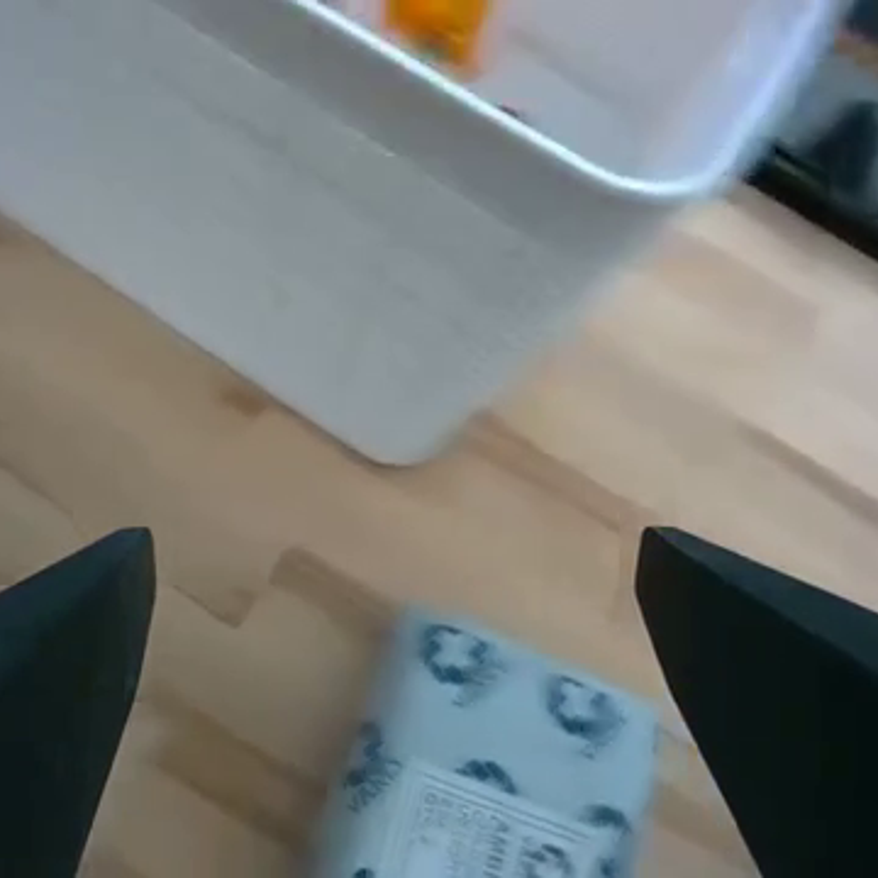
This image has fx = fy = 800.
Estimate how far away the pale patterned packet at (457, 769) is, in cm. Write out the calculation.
Real span ~ 10.7 cm
Endpoints: (357, 739), (644, 825)
Span in pixels = sqrt((644 - 357)**2 + (825 - 739)**2) = 300 px
Distance = focal length * real span / span in pixels = 800 * 10.7 / 300 = 28.5 cm
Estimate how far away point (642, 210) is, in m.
0.151
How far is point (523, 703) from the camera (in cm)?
27.6
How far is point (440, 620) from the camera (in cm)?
28.0
